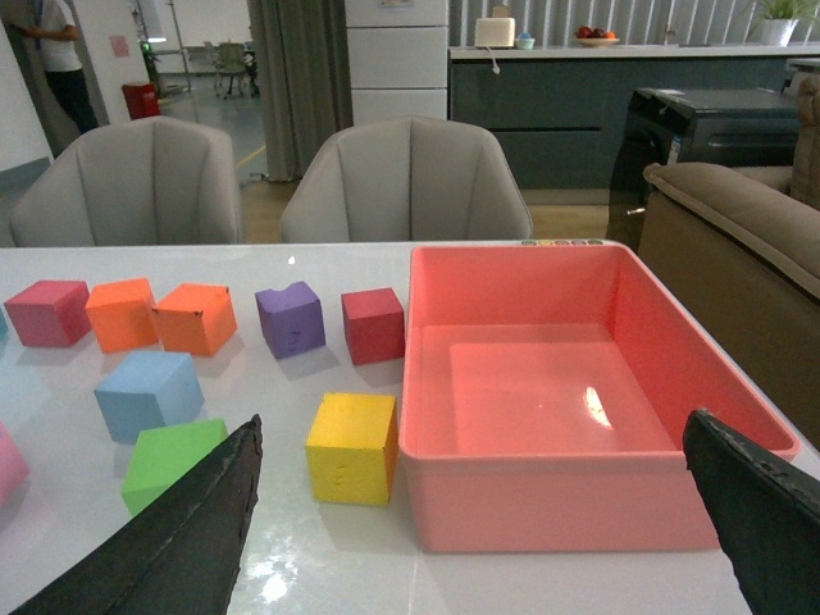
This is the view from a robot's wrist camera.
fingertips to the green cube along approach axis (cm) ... 19
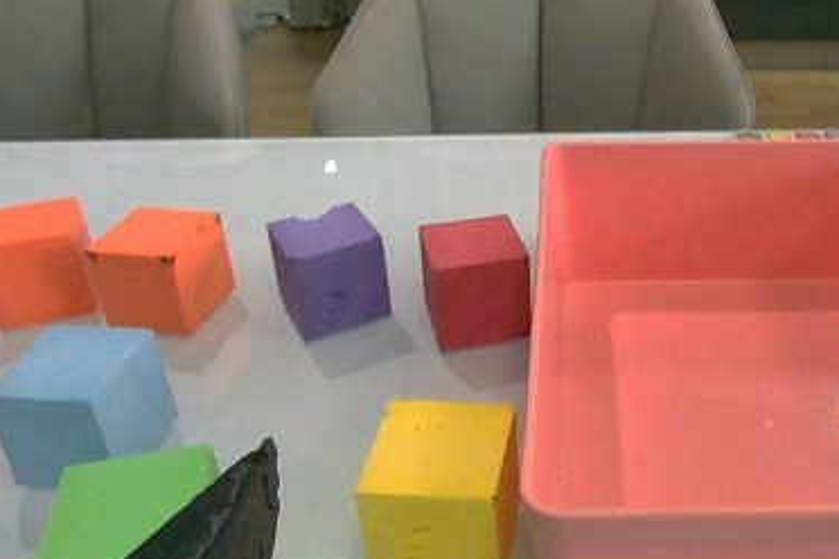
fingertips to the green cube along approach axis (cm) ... 19
